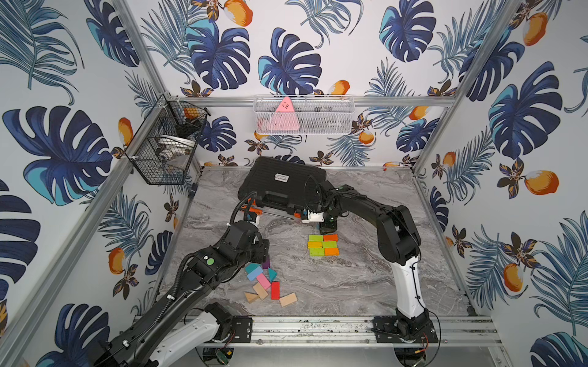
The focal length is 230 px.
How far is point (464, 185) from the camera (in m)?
0.91
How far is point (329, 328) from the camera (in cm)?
76.9
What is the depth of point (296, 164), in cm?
123.0
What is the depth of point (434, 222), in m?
1.08
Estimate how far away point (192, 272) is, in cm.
48.8
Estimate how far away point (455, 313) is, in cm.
79.9
